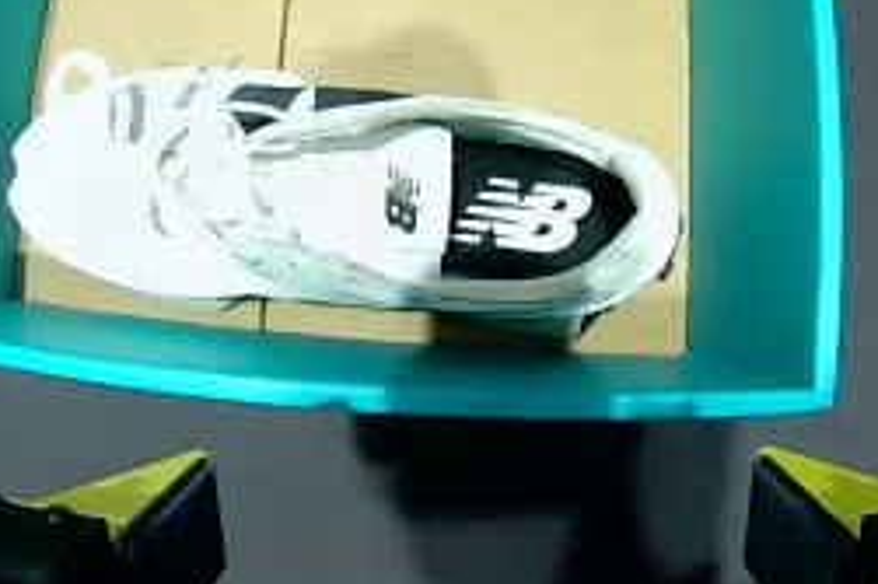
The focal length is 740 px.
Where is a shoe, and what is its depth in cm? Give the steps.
Location: (176, 183)
Opposite edges: (335, 301), (357, 93)
Apparent size = sqrt((357 - 335)**2 + (301 - 93)**2) = 209 px
Real size ~ 7.8 cm
Depth = focal length * real size / apparent size = 740 * 7.8 / 209 = 27.6 cm
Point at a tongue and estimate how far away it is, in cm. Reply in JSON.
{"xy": [365, 201], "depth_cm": 26.2}
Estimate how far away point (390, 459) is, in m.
0.35
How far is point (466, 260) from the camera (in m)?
0.31
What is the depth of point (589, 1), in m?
0.38
